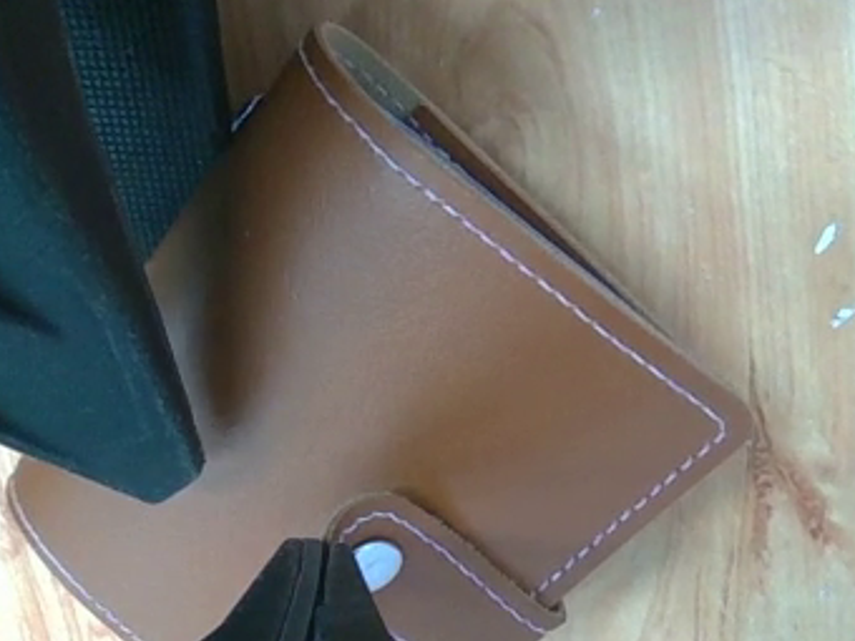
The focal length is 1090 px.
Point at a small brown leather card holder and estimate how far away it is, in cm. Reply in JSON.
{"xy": [453, 416], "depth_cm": 14.9}
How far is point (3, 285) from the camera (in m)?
0.124
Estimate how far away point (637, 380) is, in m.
0.140
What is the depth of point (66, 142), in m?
0.105
